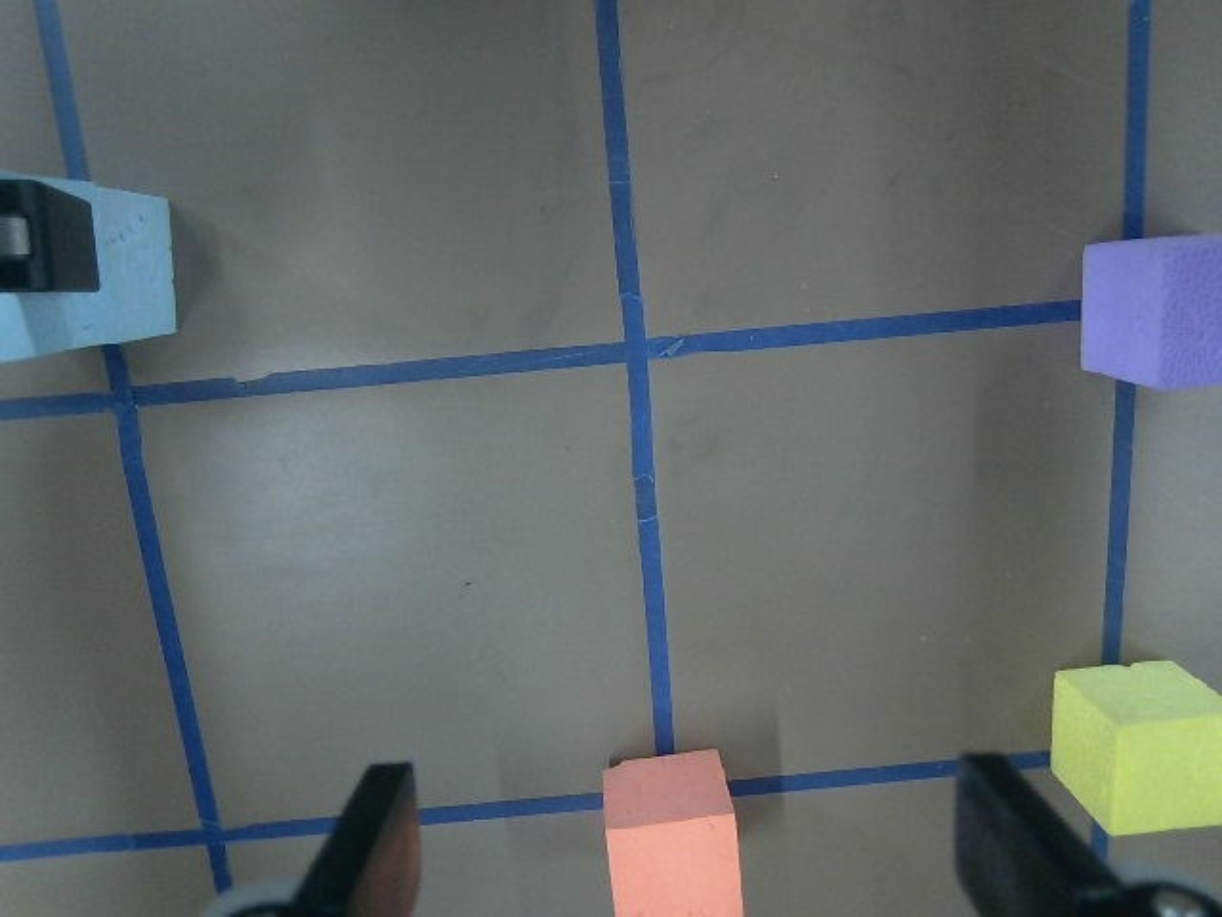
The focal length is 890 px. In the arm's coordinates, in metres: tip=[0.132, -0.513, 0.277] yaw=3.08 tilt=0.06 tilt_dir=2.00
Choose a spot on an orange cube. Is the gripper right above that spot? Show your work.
Orange cube: at (673, 830)
Going straight down, the gripper lands at: (624, 485)
Offset right in the picture ≈ 0.018 m
Offset up in the picture ≈ -0.154 m
Picture right, in the arm's axes = (cos(yaw), sin(yaw)) = (cos(3.08), sin(3.08)) = (-0.998, 0.062)
Picture up, in the arm's axes = (-sin(yaw), cos(yaw)) = (-0.062, -0.998)
Move = offset right × picture right + offset up × picture up = 0.018 × (-0.998, 0.062) + (-0.154) × (-0.062, -0.998) = (-0.008, 0.155) m
Target = tip + move = (0.132, -0.513) + (-0.008, 0.155) = (0.124, -0.358) m
Length of the move = √((-0.008)² + 0.155²) = 0.155 m
Lined up (within 0.02 m)? 0.155 ≥ 0.02, so no
